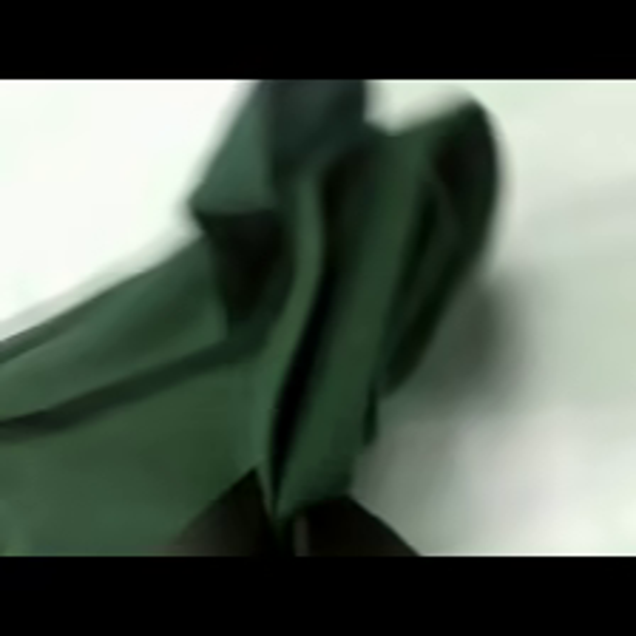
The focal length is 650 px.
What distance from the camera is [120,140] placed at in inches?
11.48

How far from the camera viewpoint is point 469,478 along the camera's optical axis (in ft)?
0.640

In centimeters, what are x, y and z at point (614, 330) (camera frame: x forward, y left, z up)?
(16.1, -8.3, 0.6)

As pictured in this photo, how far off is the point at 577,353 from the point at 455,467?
0.051m

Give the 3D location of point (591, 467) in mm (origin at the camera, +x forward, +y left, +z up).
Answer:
(171, -83, -30)

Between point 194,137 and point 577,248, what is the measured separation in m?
0.154

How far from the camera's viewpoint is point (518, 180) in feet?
0.563

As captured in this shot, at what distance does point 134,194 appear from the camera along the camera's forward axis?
29.2cm

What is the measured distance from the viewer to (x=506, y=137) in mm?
173

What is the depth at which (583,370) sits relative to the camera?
168mm

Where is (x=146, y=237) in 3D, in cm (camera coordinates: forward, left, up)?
(29.0, 5.8, 5.2)

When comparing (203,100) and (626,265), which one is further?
(203,100)

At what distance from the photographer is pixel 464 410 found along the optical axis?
7.60 inches

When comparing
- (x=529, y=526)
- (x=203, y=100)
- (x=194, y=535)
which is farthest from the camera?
(x=203, y=100)

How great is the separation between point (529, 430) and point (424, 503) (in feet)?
0.142

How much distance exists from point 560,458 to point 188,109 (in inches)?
7.30

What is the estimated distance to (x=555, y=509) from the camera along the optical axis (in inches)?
7.07

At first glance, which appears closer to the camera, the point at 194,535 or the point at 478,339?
the point at 194,535

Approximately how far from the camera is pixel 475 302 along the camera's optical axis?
186 millimetres

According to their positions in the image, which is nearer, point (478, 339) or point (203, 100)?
point (478, 339)

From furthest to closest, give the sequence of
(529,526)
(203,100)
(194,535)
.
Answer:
(203,100), (529,526), (194,535)
